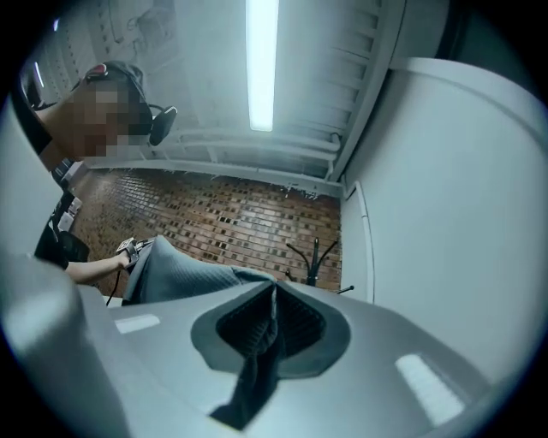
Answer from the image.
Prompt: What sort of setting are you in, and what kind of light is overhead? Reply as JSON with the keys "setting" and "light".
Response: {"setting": "indoor room", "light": "long bright strip light"}

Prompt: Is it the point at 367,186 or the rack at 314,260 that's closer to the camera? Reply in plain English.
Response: The rack at 314,260.

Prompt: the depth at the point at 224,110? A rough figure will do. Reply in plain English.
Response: Somewhere near 1.18 meters.

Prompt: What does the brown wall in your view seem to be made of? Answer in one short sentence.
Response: The brown wall seems to be made of bricks.

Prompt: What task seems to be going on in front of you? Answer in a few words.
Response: Handling a piece of fabric

